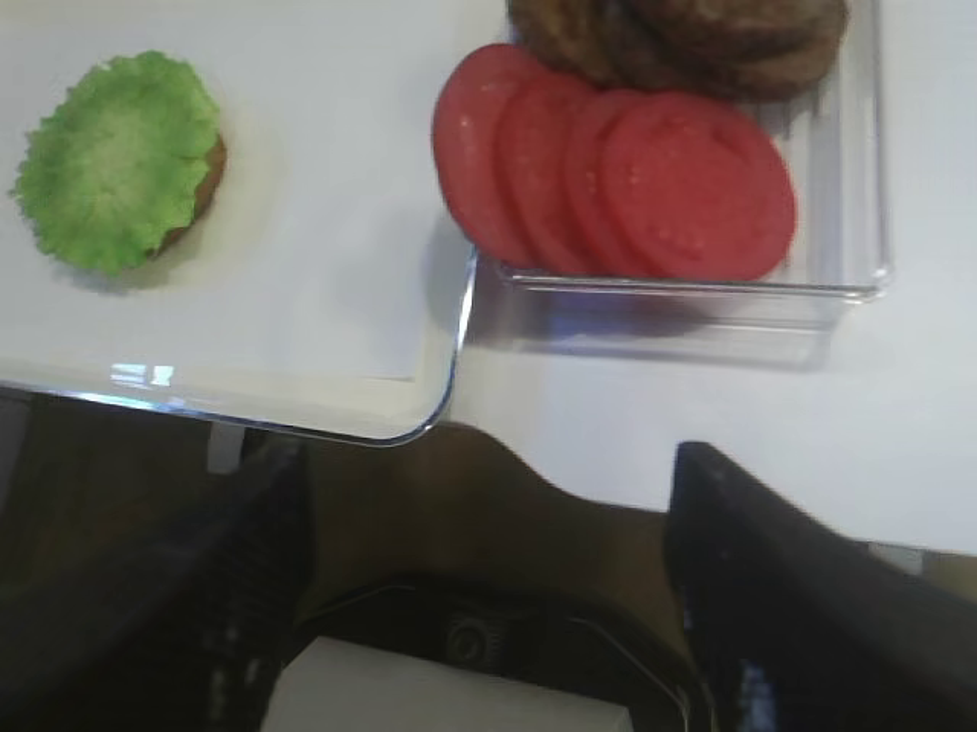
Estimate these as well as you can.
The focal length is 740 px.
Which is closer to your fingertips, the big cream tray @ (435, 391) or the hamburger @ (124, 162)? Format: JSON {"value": "big cream tray"}
